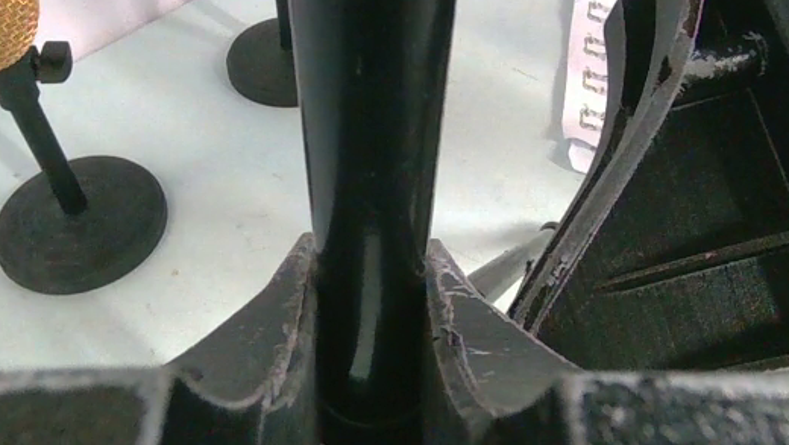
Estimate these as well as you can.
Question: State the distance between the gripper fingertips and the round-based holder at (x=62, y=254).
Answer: 34.4 centimeters

